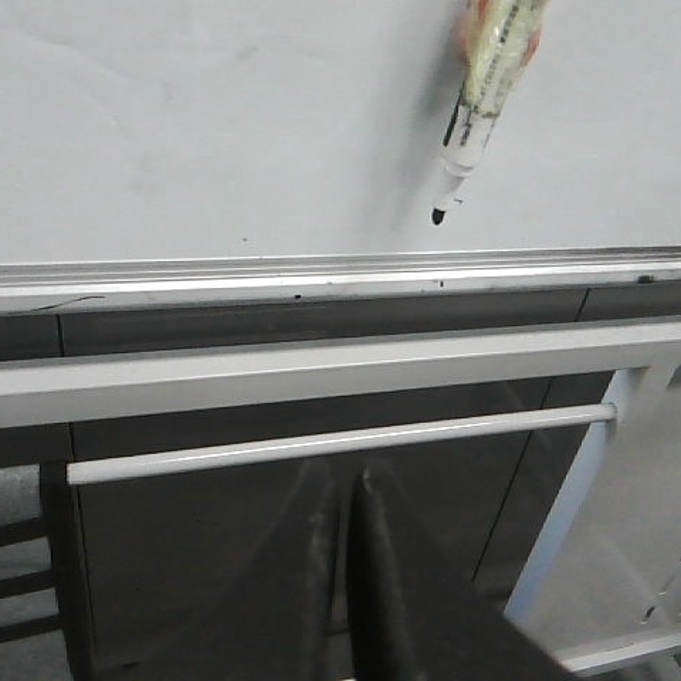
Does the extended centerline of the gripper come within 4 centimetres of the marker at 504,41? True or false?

false

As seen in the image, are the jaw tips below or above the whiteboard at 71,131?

below

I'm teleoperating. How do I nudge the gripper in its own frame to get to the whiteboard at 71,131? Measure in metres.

left 0.085 metres, up 0.047 metres, forward 0.132 metres

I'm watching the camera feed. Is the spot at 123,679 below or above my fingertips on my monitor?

below

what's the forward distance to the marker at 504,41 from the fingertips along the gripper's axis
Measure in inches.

around 5.5 inches

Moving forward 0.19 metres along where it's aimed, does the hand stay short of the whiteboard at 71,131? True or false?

false

